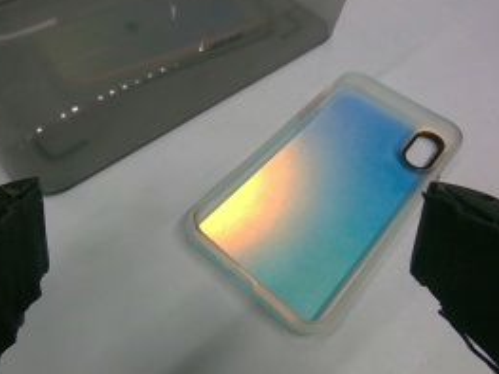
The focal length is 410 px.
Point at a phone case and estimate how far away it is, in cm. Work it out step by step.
Position in the image: (296, 223)
Edge pixels: (260, 148), (389, 239)
Apparent span = sqrt((389 - 260)^2 + (239 - 148)^2) = 158 px
Physical span ≈ 7.6 cm
Depth = focal length * physical span / apparent span = 410 * 7.6 / 158 = 19.7 cm
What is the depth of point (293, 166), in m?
0.212
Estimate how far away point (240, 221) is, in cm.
19.2
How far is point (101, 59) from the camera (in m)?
0.248
